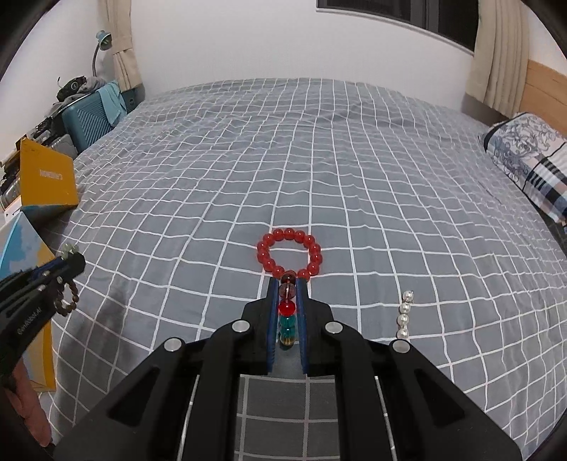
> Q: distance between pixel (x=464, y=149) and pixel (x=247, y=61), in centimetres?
Roughly 96.2 centimetres.
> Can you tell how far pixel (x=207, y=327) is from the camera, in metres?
Roughly 0.177 metres.
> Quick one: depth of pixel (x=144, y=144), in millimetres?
Roughly 530 millimetres.
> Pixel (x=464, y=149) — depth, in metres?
Roughly 0.536 metres.
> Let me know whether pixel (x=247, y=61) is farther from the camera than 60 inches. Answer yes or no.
No.
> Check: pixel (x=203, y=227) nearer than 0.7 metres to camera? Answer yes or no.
Yes.
